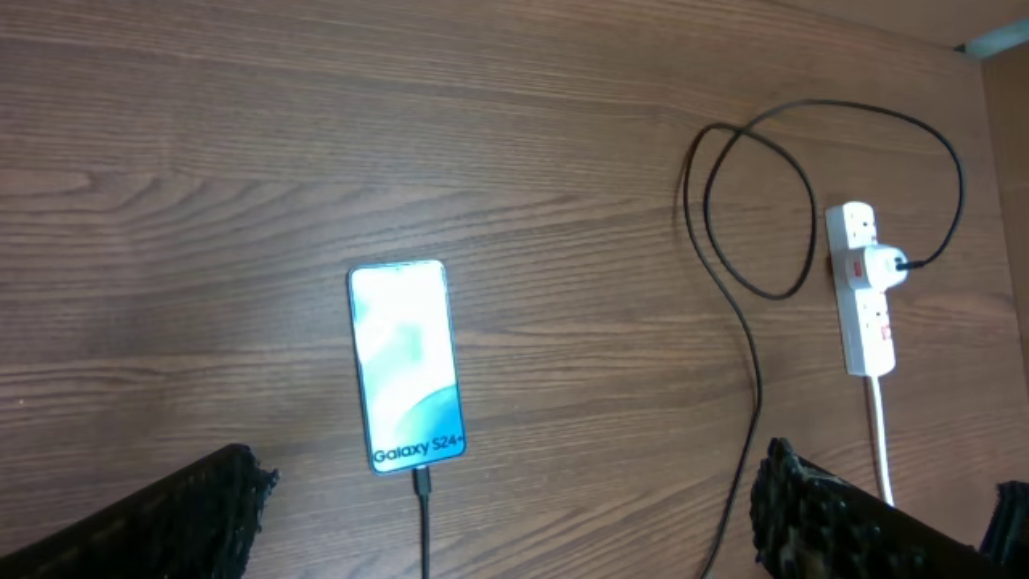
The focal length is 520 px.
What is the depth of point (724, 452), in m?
0.538
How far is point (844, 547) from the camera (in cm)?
7.3
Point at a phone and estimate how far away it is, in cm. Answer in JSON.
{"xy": [397, 290], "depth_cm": 40.8}
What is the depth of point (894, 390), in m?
0.662
